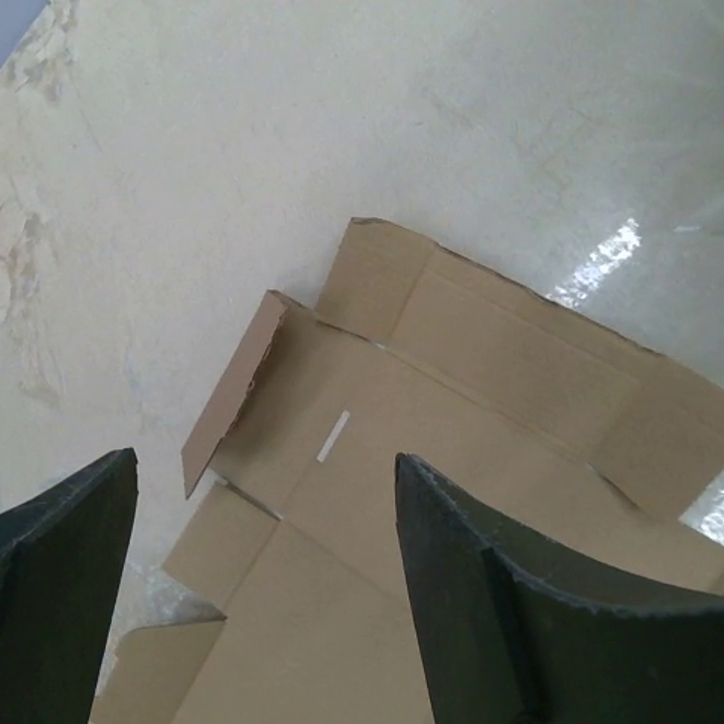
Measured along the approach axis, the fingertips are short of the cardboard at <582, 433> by 68 millimeters.
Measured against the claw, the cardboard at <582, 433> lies right.
